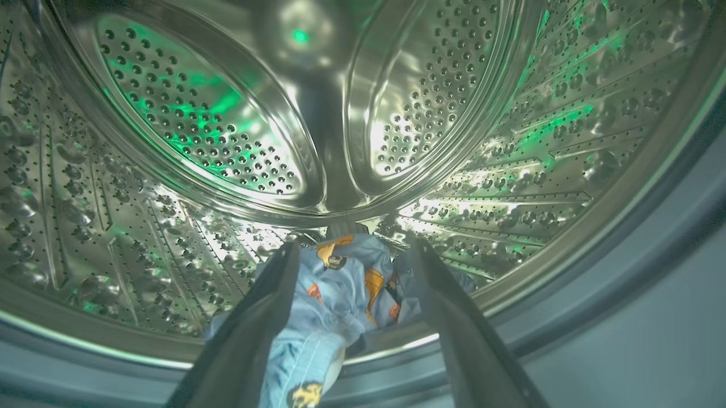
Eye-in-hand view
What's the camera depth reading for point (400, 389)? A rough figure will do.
153 mm

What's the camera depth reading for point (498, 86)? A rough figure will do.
325 mm

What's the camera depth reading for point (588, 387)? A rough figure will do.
115 mm

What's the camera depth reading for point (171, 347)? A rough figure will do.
143 mm

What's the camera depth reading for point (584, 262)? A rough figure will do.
140 mm

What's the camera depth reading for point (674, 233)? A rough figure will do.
109 mm

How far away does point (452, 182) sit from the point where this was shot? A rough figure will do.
363 mm

